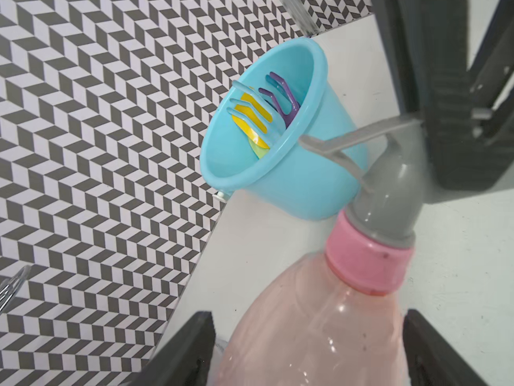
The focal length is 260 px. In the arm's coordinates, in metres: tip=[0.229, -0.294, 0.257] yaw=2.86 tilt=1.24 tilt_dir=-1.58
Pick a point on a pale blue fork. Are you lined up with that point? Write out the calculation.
Pale blue fork: at (248, 103)
Going straight down, the gripper lands at: (451, 359)
Error right in the image ≈ -0.153 m
Error up in the image ≈ 0.315 m
Image right, in the arm's axes = (cos(yaw), sin(yaw)) = (cos(2.86), sin(2.86)) = (-0.961, 0.278)
Image up, in the arm's axes = (-sin(yaw), cos(yaw)) = (-0.278, -0.961)
Move = error right * image right + error up * image up = -0.153 * (-0.961, 0.278) + 0.315 * (-0.278, -0.961) = (0.059, -0.345) m
Target = tip + move = (0.229, -0.294) + (0.059, -0.345) = (0.288, -0.639) m
Length of the move = sqrt(0.059^2 + (-0.345)^2) = 0.350 m
Lined up (within 0.02 m)? 0.350 >= 0.02, so no
